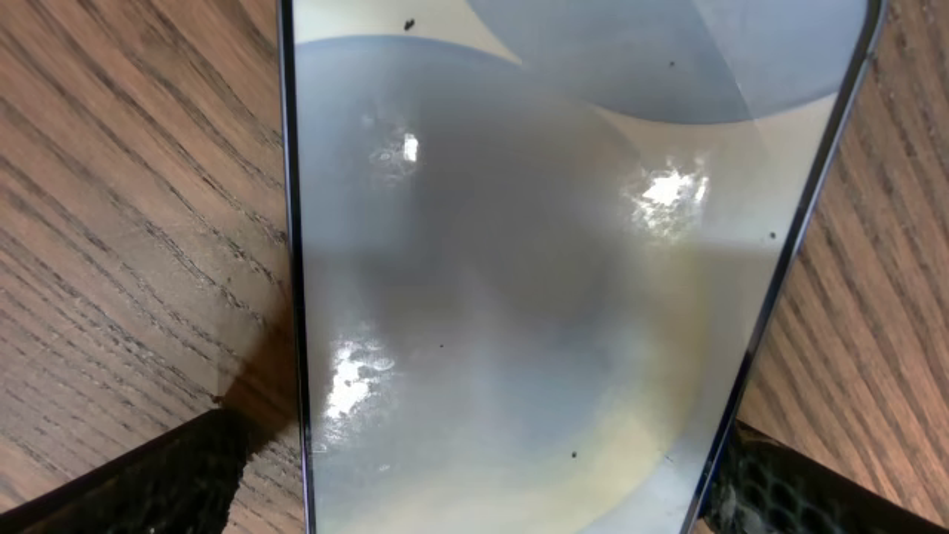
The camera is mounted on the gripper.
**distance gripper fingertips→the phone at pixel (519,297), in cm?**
3.2

